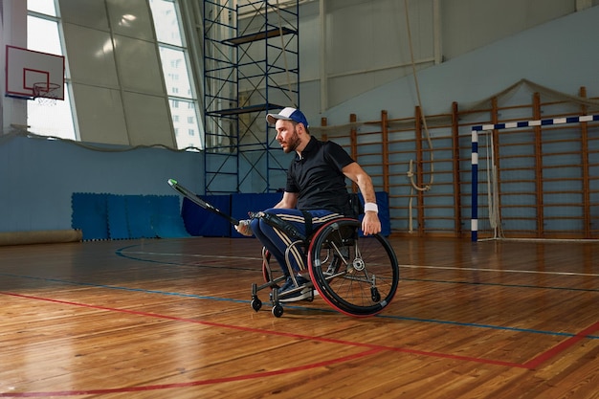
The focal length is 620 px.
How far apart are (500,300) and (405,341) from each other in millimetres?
1302

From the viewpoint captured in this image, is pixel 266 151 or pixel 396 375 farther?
pixel 266 151

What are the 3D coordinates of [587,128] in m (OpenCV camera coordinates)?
(4.93, -1.21, 10.55)

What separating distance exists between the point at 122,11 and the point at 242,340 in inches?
493

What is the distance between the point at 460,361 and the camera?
2.20 m

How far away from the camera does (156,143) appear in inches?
538

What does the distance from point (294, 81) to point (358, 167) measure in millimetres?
11374

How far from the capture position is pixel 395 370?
2.09 metres

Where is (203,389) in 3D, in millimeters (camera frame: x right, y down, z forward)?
(-295, 583, 1889)

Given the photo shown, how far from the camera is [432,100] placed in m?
12.2

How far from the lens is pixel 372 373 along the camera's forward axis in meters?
2.05

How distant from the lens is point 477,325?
288cm

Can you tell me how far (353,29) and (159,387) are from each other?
40.6 feet

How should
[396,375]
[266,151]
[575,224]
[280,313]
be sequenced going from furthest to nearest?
[266,151] → [575,224] → [280,313] → [396,375]

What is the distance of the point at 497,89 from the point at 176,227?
23.4ft

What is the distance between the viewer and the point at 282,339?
8.63 ft

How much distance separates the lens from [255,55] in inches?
591

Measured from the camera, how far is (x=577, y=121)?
942cm

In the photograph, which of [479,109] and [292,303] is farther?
[479,109]

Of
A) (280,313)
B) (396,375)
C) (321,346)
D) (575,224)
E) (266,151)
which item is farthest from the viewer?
(266,151)

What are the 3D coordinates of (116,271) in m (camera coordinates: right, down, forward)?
(-1.73, 0.68, 5.83)

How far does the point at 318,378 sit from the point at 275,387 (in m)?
0.17

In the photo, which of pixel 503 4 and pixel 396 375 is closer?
pixel 396 375
